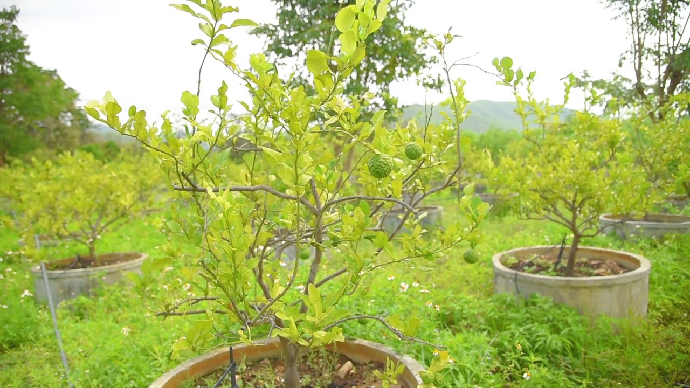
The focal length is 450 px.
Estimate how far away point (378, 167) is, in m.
1.102
